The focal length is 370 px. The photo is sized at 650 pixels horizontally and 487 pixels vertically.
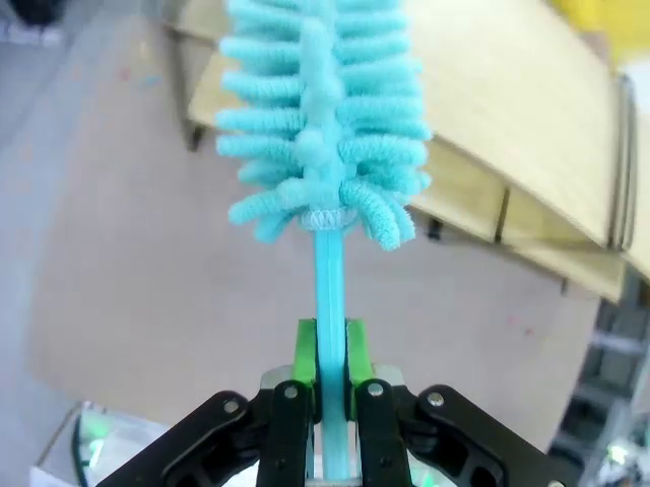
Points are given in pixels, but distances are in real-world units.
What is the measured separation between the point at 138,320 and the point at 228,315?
0.439 ft

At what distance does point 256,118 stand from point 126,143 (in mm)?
451

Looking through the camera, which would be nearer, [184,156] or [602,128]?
[602,128]

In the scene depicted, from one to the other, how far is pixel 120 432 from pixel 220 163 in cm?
53.9

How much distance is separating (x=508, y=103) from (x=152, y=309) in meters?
0.496

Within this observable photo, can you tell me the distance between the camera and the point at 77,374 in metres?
0.450

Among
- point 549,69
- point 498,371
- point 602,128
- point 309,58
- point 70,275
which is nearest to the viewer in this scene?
point 309,58

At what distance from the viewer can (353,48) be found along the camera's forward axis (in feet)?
0.351

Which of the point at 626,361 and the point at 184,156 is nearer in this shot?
the point at 184,156

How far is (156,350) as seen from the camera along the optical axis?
48.8cm

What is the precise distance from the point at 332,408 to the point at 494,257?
2.054ft

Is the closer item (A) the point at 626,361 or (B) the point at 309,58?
(B) the point at 309,58

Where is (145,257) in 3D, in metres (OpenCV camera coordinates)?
(-0.253, 0.011, 0.477)

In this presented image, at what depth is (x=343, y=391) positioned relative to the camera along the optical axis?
121 millimetres

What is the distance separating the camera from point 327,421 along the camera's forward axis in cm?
12.0

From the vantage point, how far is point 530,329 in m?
0.703

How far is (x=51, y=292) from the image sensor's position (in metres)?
0.434

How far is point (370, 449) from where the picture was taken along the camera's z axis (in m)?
0.080

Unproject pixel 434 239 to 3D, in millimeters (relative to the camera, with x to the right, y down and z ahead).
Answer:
(186, -16, 613)

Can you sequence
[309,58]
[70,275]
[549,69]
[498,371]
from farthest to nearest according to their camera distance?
[498,371] > [70,275] > [549,69] > [309,58]

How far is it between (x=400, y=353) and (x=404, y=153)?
1.795ft

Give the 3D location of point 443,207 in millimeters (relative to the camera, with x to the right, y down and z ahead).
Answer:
(144, -51, 433)

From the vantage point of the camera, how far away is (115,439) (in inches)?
21.86
